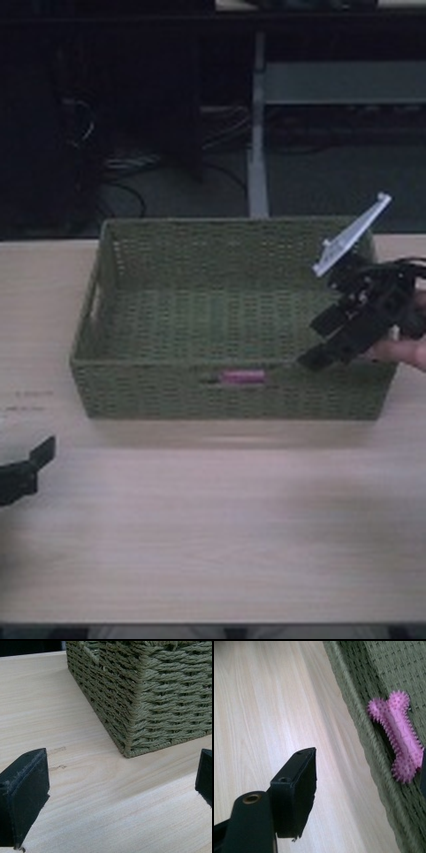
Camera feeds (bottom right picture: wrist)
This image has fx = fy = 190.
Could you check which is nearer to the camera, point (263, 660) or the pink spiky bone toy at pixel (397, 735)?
The pink spiky bone toy at pixel (397, 735)
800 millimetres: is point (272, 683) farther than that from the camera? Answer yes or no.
No
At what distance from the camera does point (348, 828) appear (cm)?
Approximately 24 centimetres
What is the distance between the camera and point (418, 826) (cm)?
Approximately 22 centimetres
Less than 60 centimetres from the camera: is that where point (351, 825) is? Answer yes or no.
Yes
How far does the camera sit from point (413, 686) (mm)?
Approximately 264 millimetres
